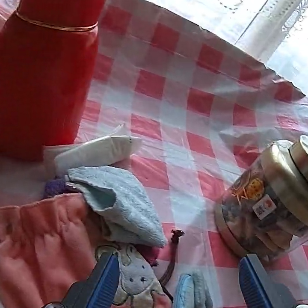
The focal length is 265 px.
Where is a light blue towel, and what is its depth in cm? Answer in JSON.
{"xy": [127, 205], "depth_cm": 20.7}
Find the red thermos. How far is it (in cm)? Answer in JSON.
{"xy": [41, 64], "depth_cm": 21.2}
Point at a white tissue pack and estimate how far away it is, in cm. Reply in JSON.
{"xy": [97, 150], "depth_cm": 31.3}
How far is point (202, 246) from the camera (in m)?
0.342
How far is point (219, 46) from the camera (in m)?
0.537
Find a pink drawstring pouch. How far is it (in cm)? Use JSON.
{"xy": [41, 257], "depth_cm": 17.5}
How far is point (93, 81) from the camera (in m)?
0.439
